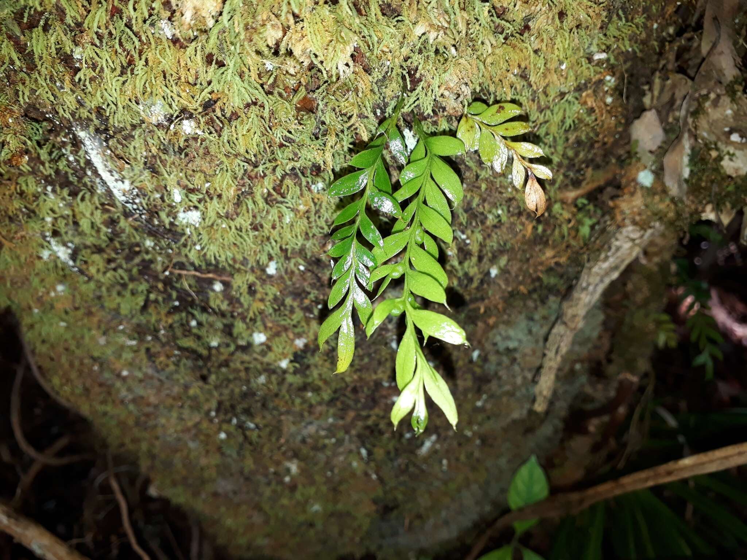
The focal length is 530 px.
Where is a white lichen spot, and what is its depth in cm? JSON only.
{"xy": [108, 171], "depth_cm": 22.8}
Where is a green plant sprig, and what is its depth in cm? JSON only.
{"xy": [420, 275], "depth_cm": 20.4}
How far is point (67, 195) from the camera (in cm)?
24.1
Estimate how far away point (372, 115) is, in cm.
21.8
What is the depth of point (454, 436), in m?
0.33
